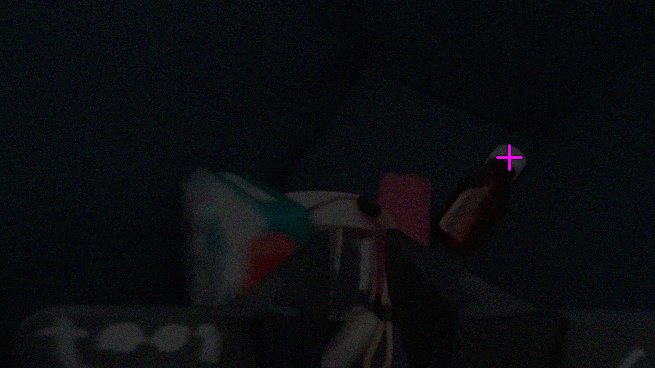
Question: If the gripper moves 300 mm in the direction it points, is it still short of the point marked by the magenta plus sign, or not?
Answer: Nope

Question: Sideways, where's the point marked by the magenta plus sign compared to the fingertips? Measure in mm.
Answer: Right: 144 mm

